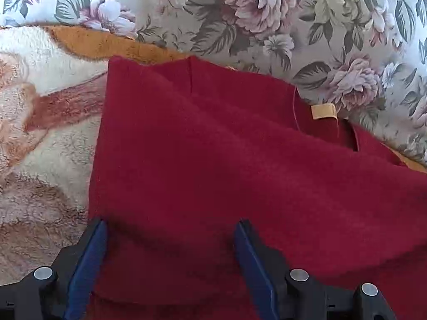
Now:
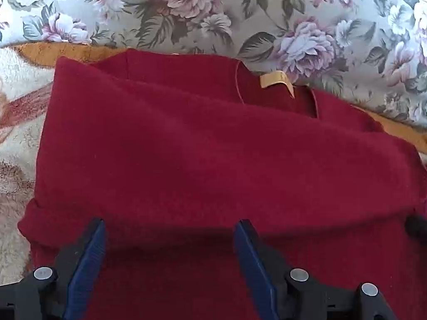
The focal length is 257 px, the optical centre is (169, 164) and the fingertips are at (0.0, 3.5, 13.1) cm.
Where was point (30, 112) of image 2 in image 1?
[71, 115]
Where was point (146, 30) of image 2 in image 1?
[204, 35]
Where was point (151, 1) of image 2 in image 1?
[218, 5]
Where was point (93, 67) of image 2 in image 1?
[154, 72]
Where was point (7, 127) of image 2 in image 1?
[39, 130]
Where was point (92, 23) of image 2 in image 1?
[143, 16]
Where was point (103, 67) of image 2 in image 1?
[164, 73]
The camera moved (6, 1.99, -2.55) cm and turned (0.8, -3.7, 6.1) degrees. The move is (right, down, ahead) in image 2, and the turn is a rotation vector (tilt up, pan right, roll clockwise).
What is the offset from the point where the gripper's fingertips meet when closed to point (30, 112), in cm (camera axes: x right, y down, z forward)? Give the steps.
Match in image 1: (71, 115)
Lens distortion: too large to triangulate
Depth by eye ≈ 19.8 cm
Right of the camera ≈ -12.2 cm
Down from the camera ≈ -4.5 cm
From the fingertips = (right, down, depth) - fingertips = (-12.2, -4.5, 19.8) - (0.0, 3.5, 13.1) = (-12.2, -8.0, 6.7) cm
Between the fingers? no
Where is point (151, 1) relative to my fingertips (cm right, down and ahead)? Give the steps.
Match in image 1: (218, 5)
Lens distortion: too large to triangulate
Depth by eye ≈ 22.3 cm
Right of the camera ≈ -1.9 cm
Down from the camera ≈ -16.6 cm
From the fingertips = (right, down, depth) - fingertips = (-1.9, -16.6, 22.3) - (0.0, 3.5, 13.1) = (-1.9, -20.1, 9.2) cm
Between the fingers? no
